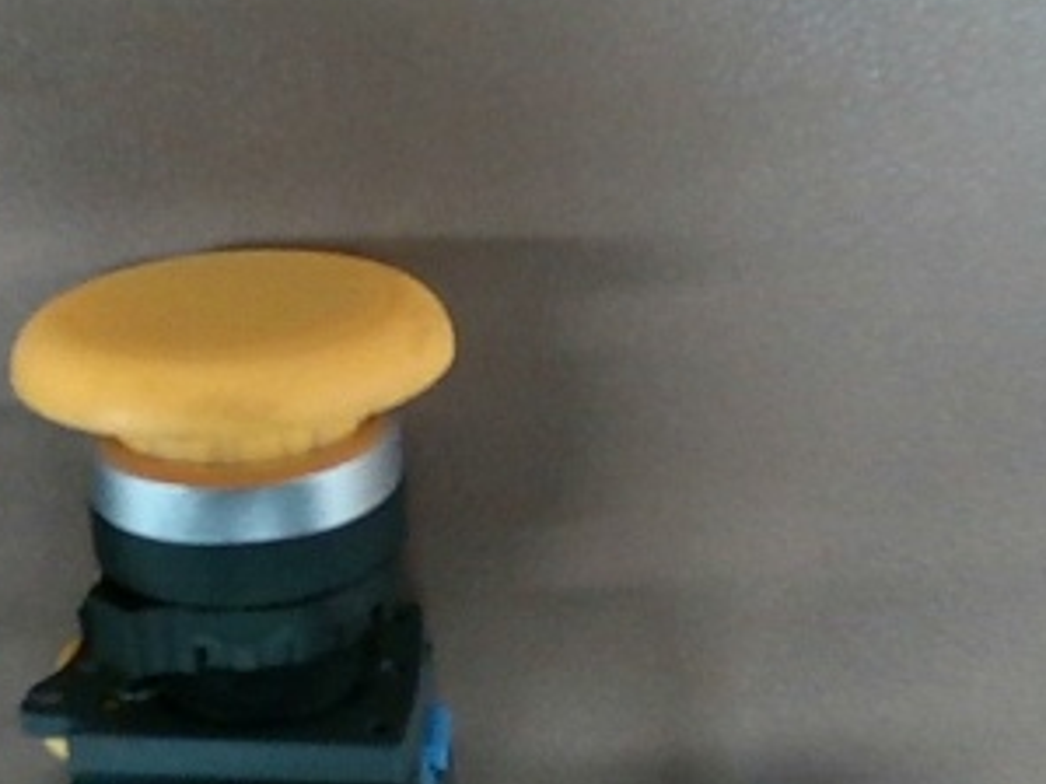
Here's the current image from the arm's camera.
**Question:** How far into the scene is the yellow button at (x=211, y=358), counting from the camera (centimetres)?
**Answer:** About 11.6 centimetres.

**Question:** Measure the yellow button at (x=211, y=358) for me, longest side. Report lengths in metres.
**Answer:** About 0.040 metres.

